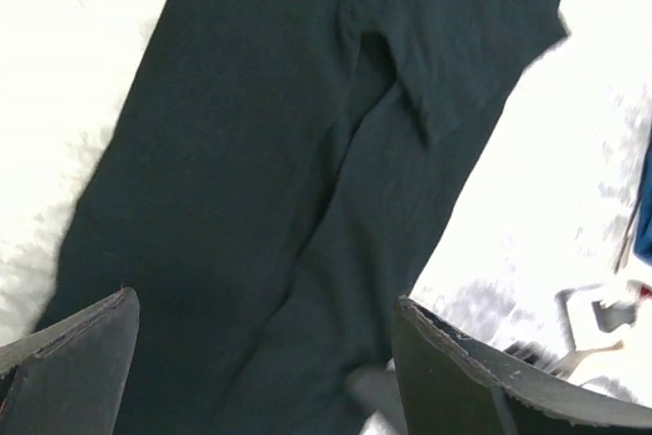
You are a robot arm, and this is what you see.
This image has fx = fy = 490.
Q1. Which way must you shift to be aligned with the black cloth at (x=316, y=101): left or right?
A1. Right.

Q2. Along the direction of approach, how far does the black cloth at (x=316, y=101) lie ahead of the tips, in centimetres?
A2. 18.2 cm.

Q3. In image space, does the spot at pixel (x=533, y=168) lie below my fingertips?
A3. No.

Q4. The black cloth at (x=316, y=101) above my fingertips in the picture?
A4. Yes.

